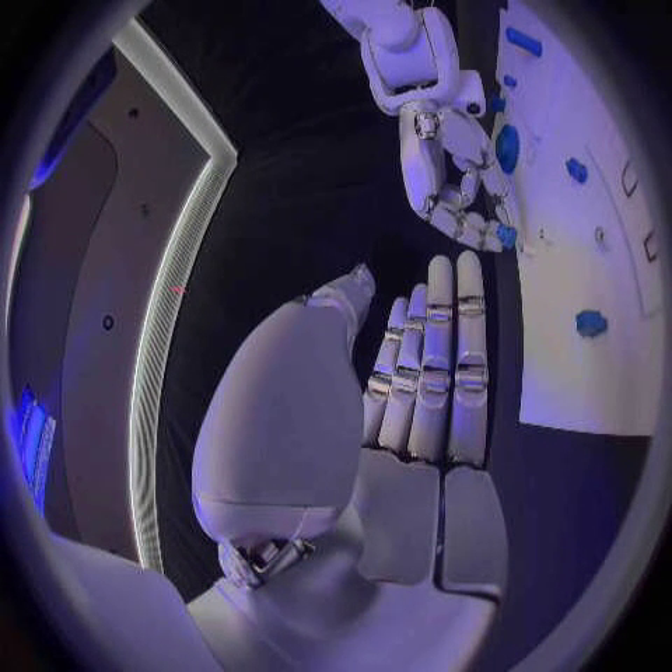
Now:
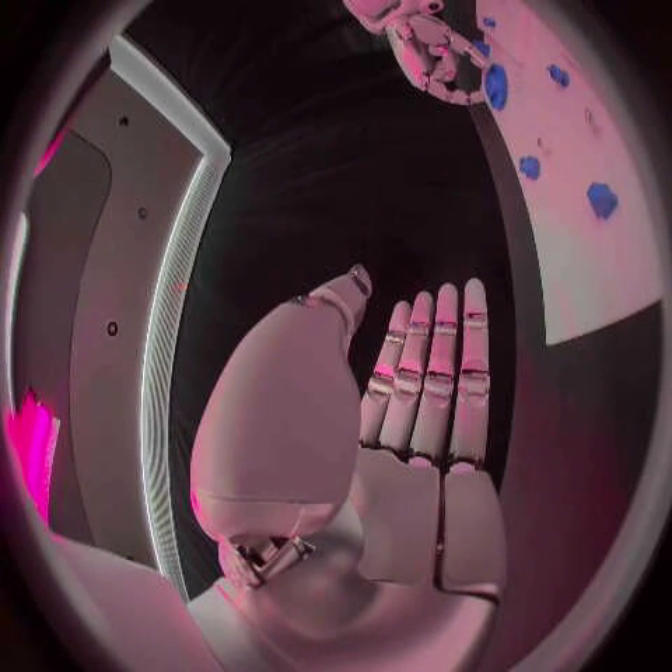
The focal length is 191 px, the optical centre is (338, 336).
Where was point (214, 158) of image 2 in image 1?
[221, 162]
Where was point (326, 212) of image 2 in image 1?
[328, 235]
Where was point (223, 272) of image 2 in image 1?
[222, 279]
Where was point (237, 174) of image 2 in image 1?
[242, 180]
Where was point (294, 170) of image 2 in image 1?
[299, 186]
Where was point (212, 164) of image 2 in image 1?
[218, 167]
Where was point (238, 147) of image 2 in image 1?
[246, 153]
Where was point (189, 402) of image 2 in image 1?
[181, 404]
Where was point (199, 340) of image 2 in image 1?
[194, 344]
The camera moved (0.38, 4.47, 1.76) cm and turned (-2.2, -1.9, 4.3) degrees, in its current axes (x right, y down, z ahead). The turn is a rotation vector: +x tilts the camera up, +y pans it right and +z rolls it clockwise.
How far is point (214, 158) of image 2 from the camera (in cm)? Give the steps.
Match in image 1: (221, 162)
Lens distortion: too large to triangulate
Depth by eye: about 114.3 cm
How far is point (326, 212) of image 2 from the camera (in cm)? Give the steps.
Match in image 1: (328, 235)
Lens distortion: too large to triangulate
Depth by eye: about 69.4 cm
